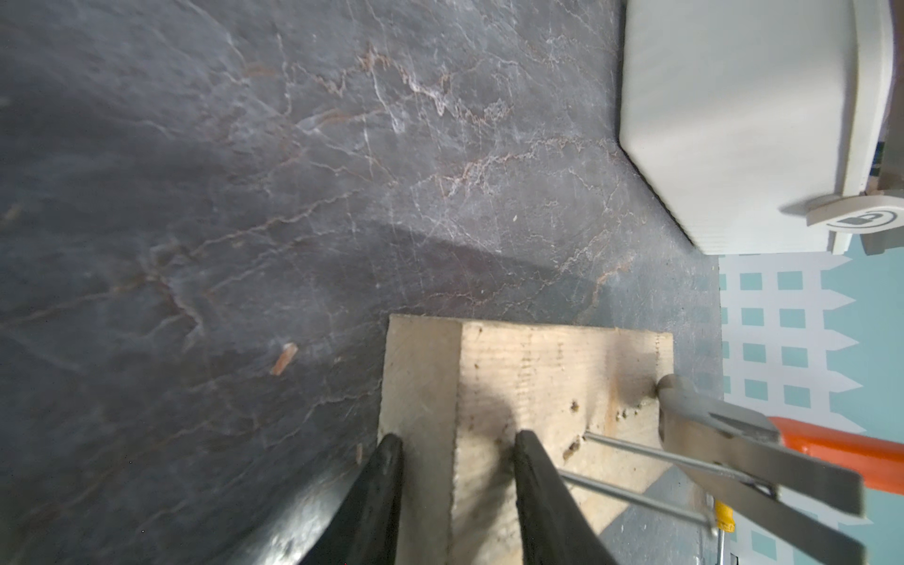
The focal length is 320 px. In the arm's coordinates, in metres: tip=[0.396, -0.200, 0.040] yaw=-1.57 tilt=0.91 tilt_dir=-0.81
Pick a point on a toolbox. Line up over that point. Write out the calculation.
Toolbox: at (733, 123)
Spot straight below the gripper: (456, 453)
Gap right in the image ≈ 0.200 m
Gap up in the image ≈ 0.154 m
Image right, in the arm's axes = (cos(yaw), sin(yaw)) = (cos(-1.57), sin(-1.57)) = (0.001, -1.000)
Image up, in the arm's axes = (-sin(yaw), cos(yaw)) = (1.000, 0.001)
Move = gap right × image right + gap up × image up = 0.200 × (0.001, -1.000) + 0.154 × (1.000, 0.001) = (0.154, -0.200) m
New position = tip + move = (0.396, -0.200) + (0.154, -0.200) = (0.550, -0.400) m
Distance to move = √(0.154² + (-0.200)²) = 0.252 m
Lined up to begin with (within 0.02 m)? 0.252 ≥ 0.02, so no
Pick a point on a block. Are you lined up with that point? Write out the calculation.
Block: at (537, 361)
Spot straight below the gripper: (456, 453)
Gap right in the image ≈ 0.025 m
Gap up in the image ≈ 0.024 m
Image right, in the arm's axes = (cos(yaw), sin(yaw)) = (cos(-1.57), sin(-1.57)) = (0.001, -1.000)
Image up, in the arm's axes = (-sin(yaw), cos(yaw)) = (1.000, 0.001)
Move = gap right × image right + gap up × image up = 0.025 × (0.001, -1.000) + 0.024 × (1.000, 0.001) = (0.024, -0.025) m
New position = tip + move = (0.396, -0.200) + (0.024, -0.025) = (0.420, -0.225) m
Distance to move = √(0.024² + (-0.025)²) = 0.035 m
Lined up (within 0.02 m)? 0.035 ≥ 0.02, so no
